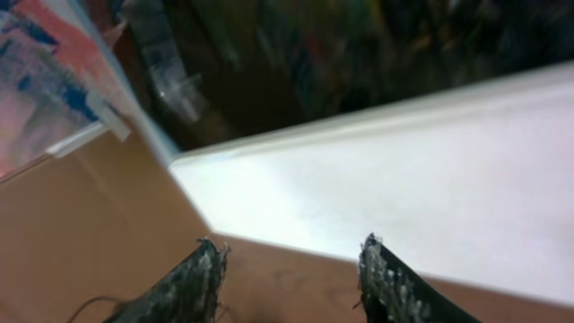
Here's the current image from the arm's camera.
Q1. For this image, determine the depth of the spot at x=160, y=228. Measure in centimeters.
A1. 114.2 centimeters

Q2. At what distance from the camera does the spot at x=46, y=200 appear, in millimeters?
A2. 916 millimeters

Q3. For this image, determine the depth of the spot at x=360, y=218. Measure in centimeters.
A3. 64.5 centimeters

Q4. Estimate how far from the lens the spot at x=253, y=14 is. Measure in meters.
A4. 1.548 meters

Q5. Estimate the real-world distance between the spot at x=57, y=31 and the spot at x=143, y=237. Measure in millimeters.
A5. 775 millimeters

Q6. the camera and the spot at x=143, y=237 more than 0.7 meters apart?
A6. yes

